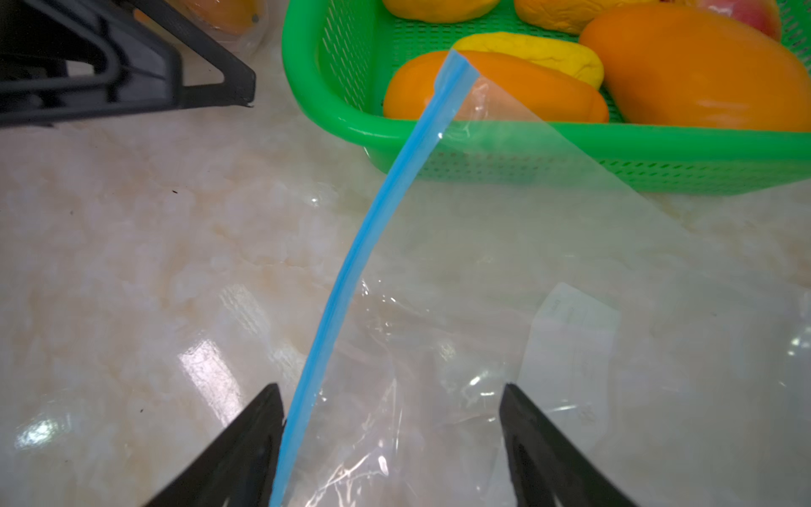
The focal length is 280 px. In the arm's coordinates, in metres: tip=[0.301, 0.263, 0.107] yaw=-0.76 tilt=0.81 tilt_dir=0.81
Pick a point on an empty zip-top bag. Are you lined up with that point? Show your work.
Empty zip-top bag: at (482, 263)
Where the gripper would land, going straight down: (397, 379)
Gap right in the image ≈ 0.061 m
Gap up in the image ≈ 0.073 m
Image right, in the arm's axes = (cos(yaw), sin(yaw)) = (cos(-0.76), sin(-0.76)) = (0.725, -0.689)
Image up, in the arm's axes = (-sin(yaw), cos(yaw)) = (0.689, 0.725)
Move = gap right × image right + gap up × image up = 0.061 × (0.725, -0.689) + 0.073 × (0.689, 0.725) = (0.095, 0.011) m
Goal = tip + move = (0.301, 0.263) + (0.095, 0.011) = (0.396, 0.274) m
Distance to move = √(0.095² + 0.011²) = 0.096 m
Lined up (within 0.02 m)? 0.096 ≥ 0.02, so no
